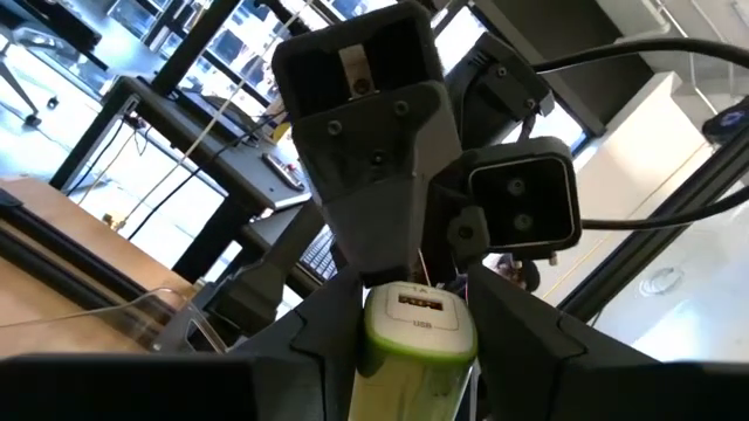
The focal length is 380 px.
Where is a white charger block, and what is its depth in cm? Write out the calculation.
Pixel: (417, 352)
Edge pixels: (362, 349), (471, 364)
Size in the image = sqrt((471 - 362)^2 + (364 - 349)^2) = 110 px
Physical size ≈ 2.4 cm
Depth = focal length * physical size / size in the image = 380 * 2.4 / 110 = 8.3 cm
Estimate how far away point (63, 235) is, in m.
0.531
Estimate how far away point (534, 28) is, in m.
2.925
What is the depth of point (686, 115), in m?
2.841
